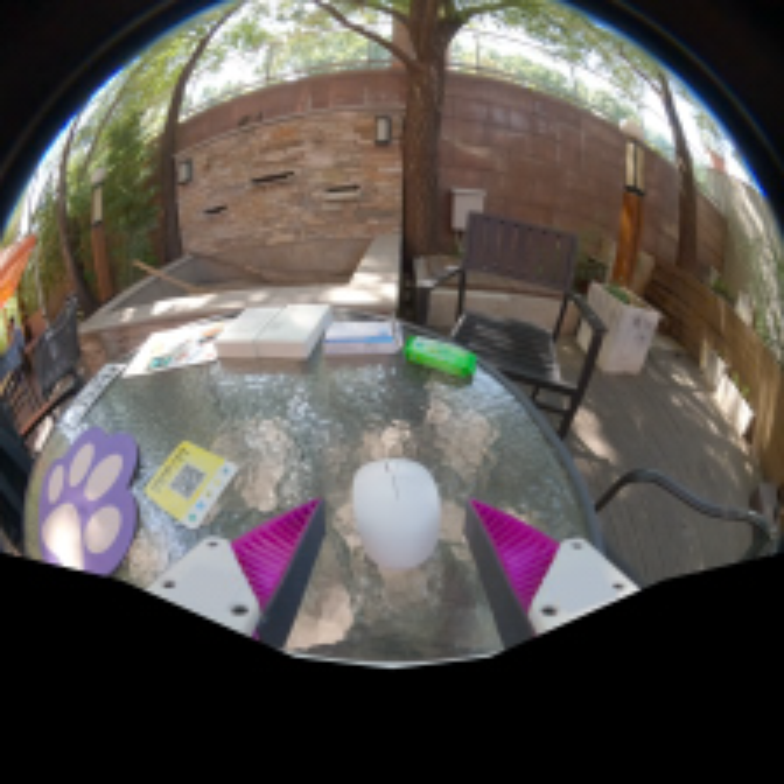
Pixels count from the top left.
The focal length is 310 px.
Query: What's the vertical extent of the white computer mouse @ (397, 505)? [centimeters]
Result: The white computer mouse @ (397, 505) stands 3.6 centimetres high.
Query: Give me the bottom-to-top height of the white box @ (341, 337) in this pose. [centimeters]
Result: The white box @ (341, 337) stands 1.8 centimetres high.
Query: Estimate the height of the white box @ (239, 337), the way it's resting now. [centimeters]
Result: The white box @ (239, 337) stands 2.9 centimetres high.
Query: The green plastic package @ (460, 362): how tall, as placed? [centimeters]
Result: The green plastic package @ (460, 362) rises 2.1 centimetres from the table.
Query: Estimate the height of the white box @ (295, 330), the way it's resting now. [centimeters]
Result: The white box @ (295, 330) rises 2.7 centimetres from the table.
